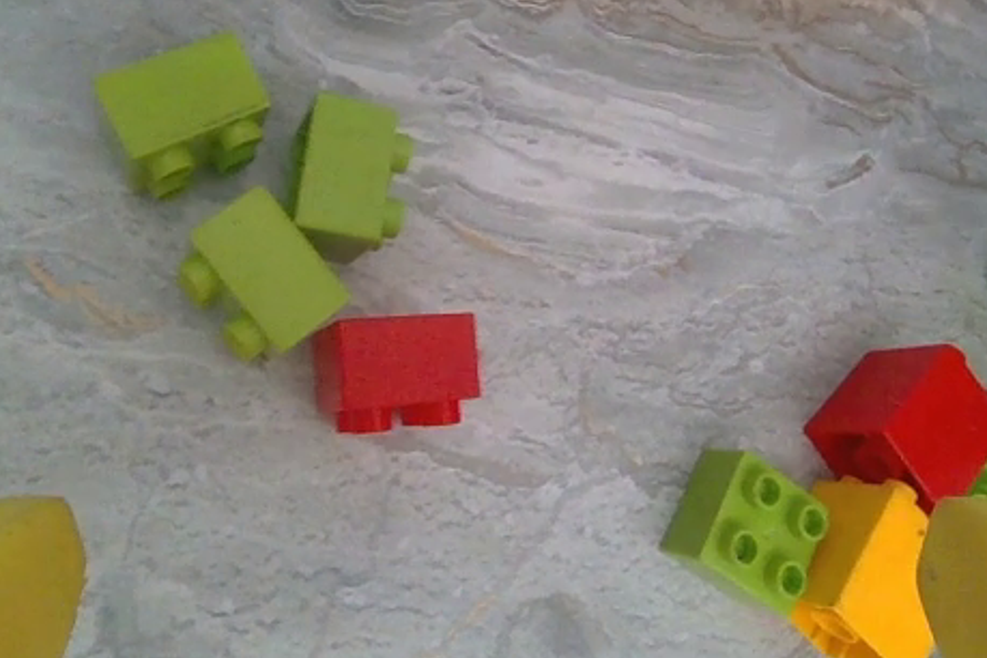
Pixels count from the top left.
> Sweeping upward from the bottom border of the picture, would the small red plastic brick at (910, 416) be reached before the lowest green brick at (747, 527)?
no
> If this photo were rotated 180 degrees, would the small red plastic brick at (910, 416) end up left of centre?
yes
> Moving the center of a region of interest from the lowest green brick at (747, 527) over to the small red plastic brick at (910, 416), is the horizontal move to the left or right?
right
